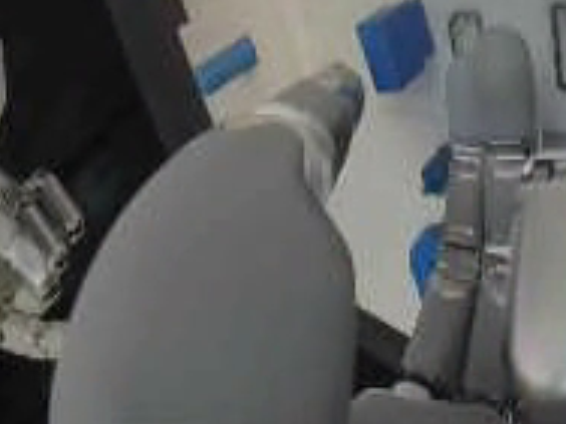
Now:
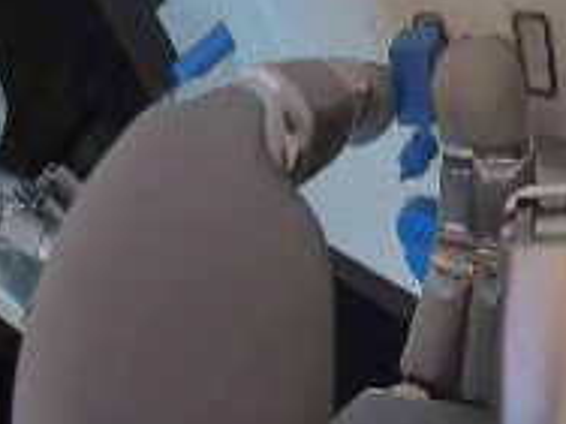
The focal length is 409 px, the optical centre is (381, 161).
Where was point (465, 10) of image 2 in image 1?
[500, 6]
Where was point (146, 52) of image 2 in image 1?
[160, 80]
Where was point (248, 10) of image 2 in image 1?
[275, 21]
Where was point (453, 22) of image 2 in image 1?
[488, 19]
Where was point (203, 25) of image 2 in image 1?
[226, 38]
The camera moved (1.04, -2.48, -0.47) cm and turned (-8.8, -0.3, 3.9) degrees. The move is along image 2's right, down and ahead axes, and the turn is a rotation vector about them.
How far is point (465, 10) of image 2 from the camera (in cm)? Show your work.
In image 1: (500, 6)
Lens distortion: too large to triangulate
Estimated depth ≈ 12.5 cm
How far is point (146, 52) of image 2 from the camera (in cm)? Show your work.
In image 1: (160, 80)
Lens distortion: too large to triangulate
Estimated depth ≈ 42.7 cm
